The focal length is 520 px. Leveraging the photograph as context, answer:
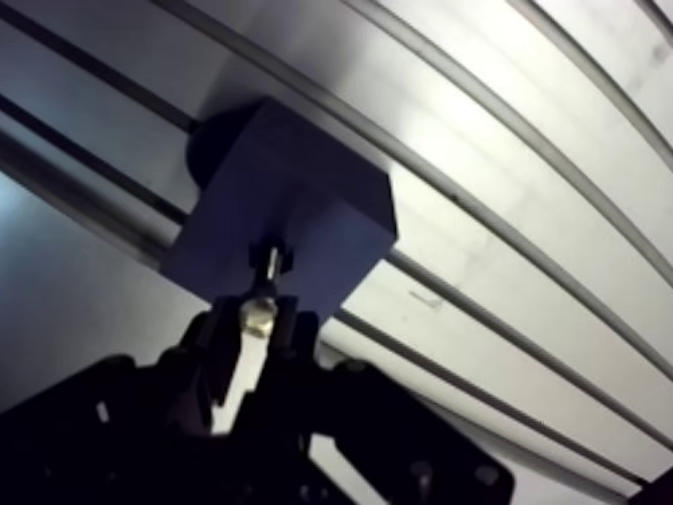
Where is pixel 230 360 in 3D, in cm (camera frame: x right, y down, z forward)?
(-3.3, 3.4, 15.7)

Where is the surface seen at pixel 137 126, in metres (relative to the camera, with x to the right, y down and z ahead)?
(-0.106, -0.067, 0.254)

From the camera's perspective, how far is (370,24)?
0.740 feet

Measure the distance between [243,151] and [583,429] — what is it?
333 millimetres

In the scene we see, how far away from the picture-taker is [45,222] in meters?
0.269

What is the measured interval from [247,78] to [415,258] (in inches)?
5.22

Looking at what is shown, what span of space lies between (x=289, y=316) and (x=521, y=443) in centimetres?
28.8

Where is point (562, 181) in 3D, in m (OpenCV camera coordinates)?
(0.122, -0.039, 0.259)

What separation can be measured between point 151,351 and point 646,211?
319mm

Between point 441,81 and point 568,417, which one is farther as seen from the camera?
point 568,417

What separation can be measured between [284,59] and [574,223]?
0.594 ft

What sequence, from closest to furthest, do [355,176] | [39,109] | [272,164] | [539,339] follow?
[272,164], [355,176], [39,109], [539,339]

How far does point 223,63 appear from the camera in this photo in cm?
23.7

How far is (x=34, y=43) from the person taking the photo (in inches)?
9.02

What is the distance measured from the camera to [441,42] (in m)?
0.228

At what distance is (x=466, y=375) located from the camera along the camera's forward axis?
12.84 inches

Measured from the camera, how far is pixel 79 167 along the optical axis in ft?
0.875

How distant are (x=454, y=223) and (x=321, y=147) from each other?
9.0 centimetres

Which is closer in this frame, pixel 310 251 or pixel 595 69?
pixel 310 251

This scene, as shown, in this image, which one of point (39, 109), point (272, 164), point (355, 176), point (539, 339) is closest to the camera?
point (272, 164)

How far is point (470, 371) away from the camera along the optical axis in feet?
1.064

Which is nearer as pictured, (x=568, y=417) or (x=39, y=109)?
(x=39, y=109)

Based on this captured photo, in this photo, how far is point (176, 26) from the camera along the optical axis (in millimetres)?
227
